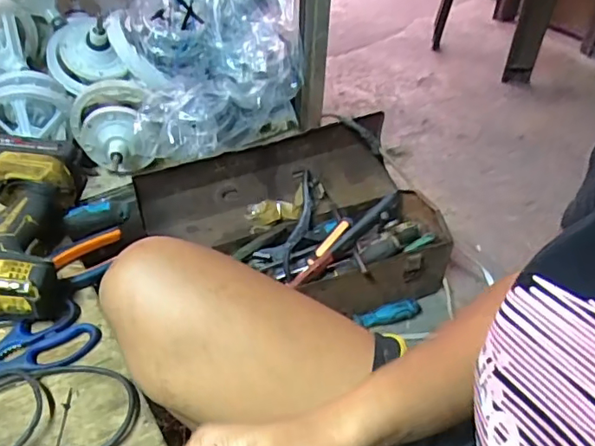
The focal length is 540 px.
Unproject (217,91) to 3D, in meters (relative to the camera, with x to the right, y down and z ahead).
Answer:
(-0.135, -0.216, 0.899)

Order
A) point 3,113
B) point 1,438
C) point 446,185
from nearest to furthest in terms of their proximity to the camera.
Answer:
1. point 1,438
2. point 3,113
3. point 446,185

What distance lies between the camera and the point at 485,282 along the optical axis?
996 mm

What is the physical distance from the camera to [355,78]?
1.592 meters

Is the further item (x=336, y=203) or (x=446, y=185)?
(x=446, y=185)

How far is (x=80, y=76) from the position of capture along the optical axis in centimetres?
89.3

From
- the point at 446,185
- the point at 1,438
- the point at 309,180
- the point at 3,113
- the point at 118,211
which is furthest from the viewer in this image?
the point at 446,185

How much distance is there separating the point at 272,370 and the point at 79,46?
2.294 feet

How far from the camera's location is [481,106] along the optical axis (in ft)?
4.829

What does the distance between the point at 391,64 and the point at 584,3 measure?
0.470 m

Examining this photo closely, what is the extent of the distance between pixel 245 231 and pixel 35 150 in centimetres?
40.0

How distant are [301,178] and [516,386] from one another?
2.440 ft

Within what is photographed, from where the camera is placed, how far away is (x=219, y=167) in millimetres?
924

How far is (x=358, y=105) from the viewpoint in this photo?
4.960ft

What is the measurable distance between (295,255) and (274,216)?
2.95 inches

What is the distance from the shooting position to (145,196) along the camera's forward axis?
881 millimetres

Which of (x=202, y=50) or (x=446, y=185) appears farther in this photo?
(x=446, y=185)

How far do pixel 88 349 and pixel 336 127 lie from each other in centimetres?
62.0

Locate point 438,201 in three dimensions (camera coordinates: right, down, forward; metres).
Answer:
(0.286, -0.043, 1.192)

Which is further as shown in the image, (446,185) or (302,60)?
(446,185)

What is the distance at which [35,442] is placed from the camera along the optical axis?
16.69 inches

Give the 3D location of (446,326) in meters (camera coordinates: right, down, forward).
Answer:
(0.106, 0.076, 0.411)

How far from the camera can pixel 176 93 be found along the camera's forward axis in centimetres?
84.6
